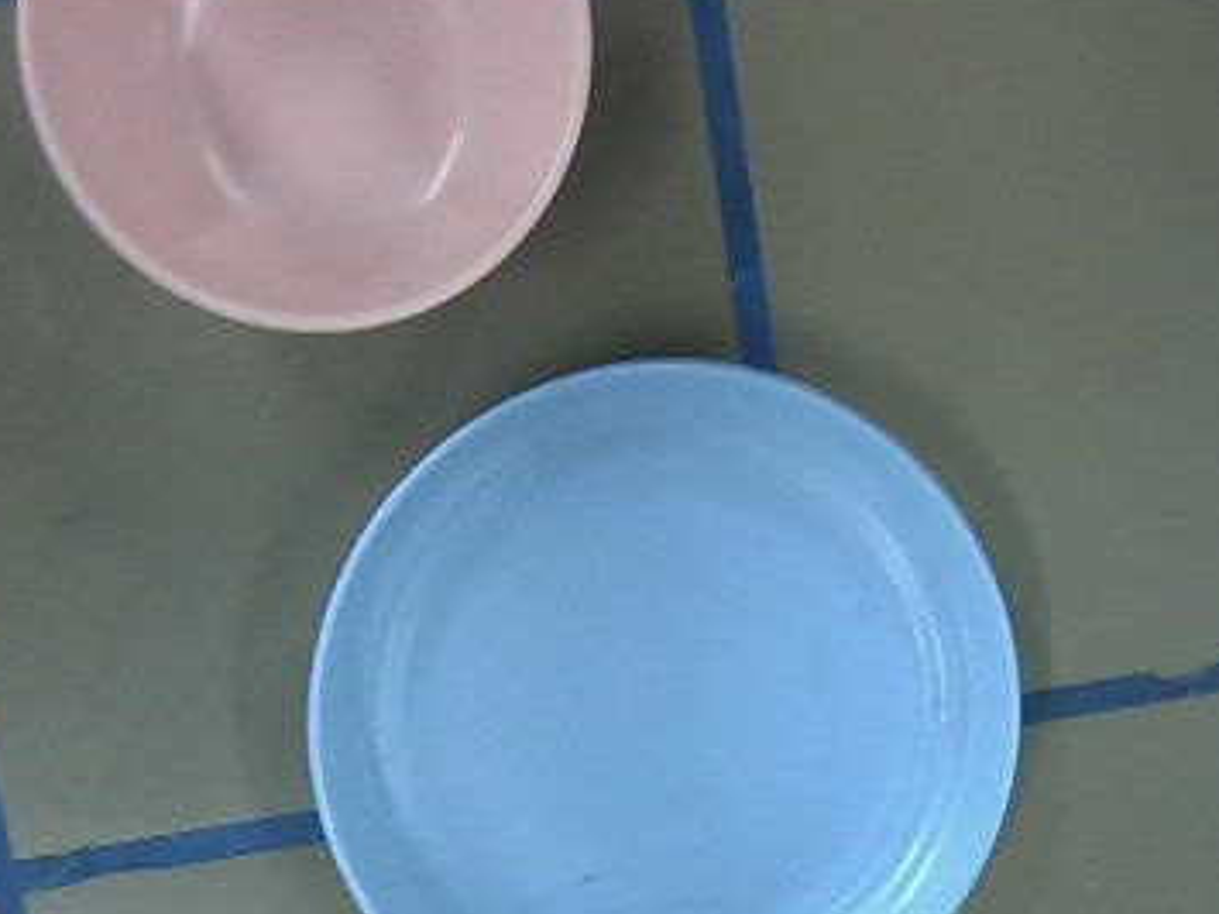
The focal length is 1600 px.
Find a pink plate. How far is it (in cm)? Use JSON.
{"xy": [303, 77], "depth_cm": 43.1}
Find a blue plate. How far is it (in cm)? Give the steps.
Position in the image: (664, 685)
Edge pixels: (310, 714), (1018, 714)
Size in pixels = 1018 - 310 = 708 px
Physical size: about 20.0 cm
Depth = focal length * physical size / size in pixels = 1600 * 20.0 / 708 = 45.2 cm
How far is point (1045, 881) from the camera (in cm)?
49.2
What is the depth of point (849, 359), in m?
0.463
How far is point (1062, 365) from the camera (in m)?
0.469
